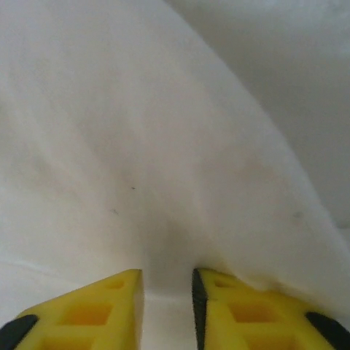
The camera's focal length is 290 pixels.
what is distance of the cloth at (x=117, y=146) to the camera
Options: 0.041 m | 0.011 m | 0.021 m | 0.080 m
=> 0.080 m
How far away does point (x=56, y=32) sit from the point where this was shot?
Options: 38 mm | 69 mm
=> 69 mm
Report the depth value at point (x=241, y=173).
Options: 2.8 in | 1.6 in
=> 2.8 in
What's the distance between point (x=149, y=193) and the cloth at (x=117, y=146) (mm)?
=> 16 mm.
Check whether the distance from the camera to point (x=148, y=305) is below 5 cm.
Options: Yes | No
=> No
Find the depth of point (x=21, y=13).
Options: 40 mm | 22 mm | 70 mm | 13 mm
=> 70 mm
